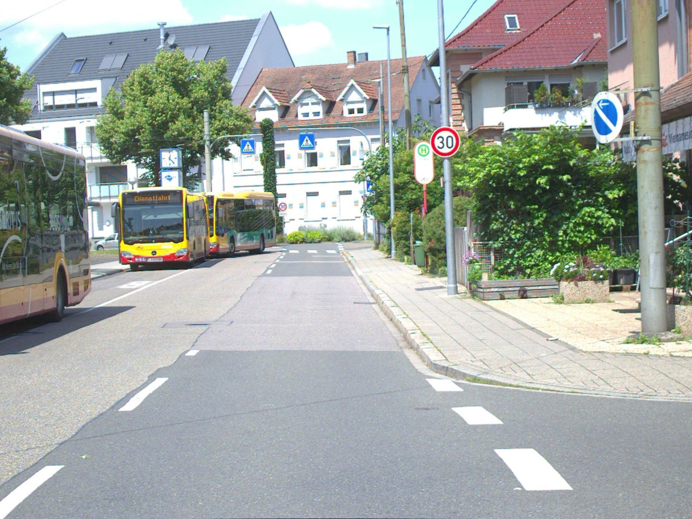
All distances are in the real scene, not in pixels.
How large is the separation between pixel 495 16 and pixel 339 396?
54001 mm

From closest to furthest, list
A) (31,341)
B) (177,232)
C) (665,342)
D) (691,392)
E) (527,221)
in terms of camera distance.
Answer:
(691,392) < (665,342) < (31,341) < (527,221) < (177,232)

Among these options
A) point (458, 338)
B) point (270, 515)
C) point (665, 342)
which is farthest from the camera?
point (458, 338)

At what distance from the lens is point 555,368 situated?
50.7ft

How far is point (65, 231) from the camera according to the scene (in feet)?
84.8

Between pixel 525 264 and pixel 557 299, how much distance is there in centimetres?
182

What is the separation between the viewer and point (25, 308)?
22216mm

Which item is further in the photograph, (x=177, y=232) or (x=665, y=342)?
(x=177, y=232)

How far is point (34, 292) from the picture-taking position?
22.9 m

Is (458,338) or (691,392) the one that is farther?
(458,338)

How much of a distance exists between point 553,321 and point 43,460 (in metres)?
12.6

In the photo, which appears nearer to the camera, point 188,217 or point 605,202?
point 605,202

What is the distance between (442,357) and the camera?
17.0 m

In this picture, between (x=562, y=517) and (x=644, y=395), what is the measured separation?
6.15m

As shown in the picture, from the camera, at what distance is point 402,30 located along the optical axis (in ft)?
183

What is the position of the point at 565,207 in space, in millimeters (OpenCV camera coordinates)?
(4172, -979, 28308)

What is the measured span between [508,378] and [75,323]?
12.2m

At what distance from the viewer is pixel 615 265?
27.4m

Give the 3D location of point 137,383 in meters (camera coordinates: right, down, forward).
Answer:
(-2.09, 1.24, 14.87)

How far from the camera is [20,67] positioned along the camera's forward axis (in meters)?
71.8

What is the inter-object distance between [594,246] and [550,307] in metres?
4.43

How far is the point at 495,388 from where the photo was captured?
14550 millimetres

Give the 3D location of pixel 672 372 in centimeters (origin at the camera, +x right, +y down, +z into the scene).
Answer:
(322, 110, 1470)
